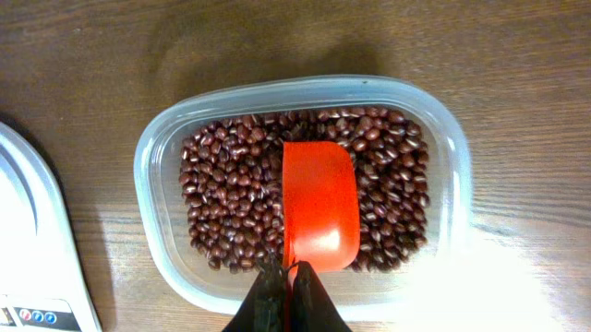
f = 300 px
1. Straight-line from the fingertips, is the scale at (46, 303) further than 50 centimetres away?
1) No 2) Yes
1)
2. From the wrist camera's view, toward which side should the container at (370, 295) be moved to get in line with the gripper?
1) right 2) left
2)
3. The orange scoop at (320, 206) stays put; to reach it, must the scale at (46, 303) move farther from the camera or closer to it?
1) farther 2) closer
2)
